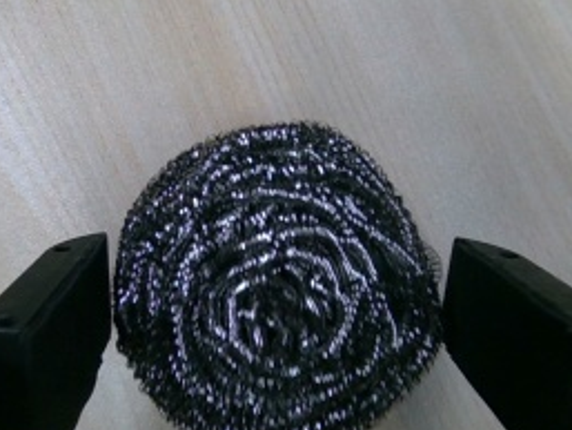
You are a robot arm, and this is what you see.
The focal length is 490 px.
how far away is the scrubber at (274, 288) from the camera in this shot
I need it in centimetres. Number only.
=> 7.7
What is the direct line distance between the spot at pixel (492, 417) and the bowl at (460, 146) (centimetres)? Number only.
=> no bowl in this image
